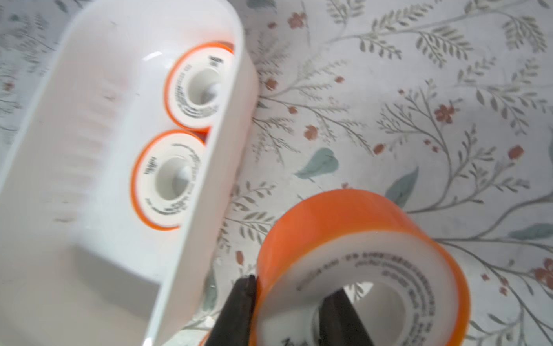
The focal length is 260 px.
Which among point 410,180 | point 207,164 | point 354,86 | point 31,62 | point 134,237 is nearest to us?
point 207,164

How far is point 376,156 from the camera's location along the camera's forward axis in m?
0.192

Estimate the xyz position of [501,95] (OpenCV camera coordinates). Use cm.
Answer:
(15.8, -5.1, 17.4)

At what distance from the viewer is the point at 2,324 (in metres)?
0.196

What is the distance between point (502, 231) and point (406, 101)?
99 millimetres

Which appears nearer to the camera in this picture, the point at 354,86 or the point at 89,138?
the point at 354,86

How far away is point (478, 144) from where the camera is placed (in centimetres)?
17.5

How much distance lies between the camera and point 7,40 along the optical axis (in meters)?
0.349

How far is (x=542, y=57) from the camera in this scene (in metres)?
0.170

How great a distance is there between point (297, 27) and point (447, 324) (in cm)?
22.1

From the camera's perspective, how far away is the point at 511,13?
7.02 inches

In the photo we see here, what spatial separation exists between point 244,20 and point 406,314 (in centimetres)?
25.0

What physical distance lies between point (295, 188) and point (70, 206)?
0.203m

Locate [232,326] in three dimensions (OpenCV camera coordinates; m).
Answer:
(-0.011, 0.037, 0.074)

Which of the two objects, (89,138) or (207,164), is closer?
(207,164)

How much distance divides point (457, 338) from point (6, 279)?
0.285 m

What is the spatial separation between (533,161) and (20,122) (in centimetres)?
48.9

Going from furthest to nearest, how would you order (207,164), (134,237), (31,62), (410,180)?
1. (31,62)
2. (134,237)
3. (410,180)
4. (207,164)

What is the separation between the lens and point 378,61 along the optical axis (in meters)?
0.202

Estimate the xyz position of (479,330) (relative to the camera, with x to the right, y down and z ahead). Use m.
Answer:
(0.122, 0.087, 0.163)

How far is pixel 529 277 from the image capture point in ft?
0.519

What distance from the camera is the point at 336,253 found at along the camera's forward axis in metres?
0.077

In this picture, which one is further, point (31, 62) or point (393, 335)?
point (31, 62)
